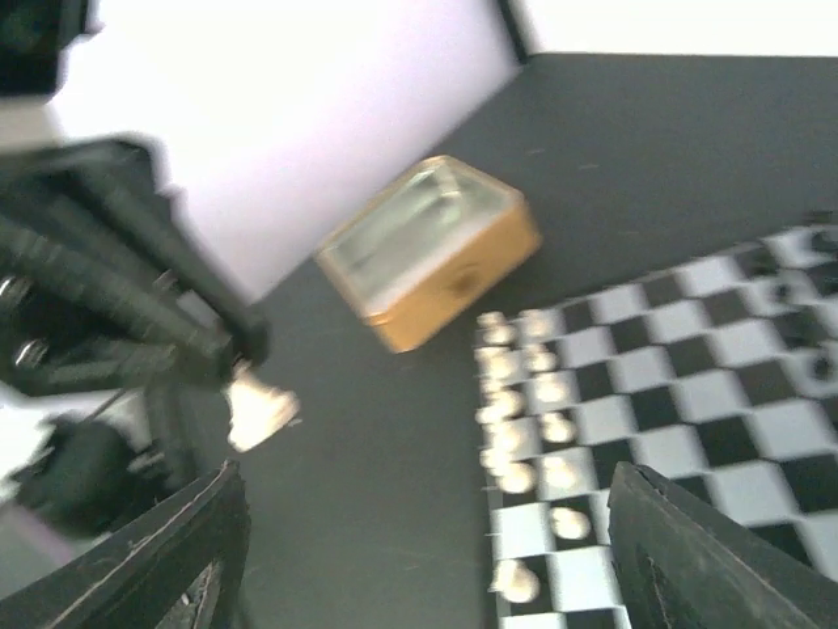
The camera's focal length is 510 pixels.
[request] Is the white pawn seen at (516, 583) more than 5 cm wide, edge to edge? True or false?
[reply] False
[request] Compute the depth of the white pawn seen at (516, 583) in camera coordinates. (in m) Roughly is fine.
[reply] 0.29 m
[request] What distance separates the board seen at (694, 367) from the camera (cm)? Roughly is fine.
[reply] 33 cm
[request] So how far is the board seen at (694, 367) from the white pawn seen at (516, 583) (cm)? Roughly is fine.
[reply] 18 cm
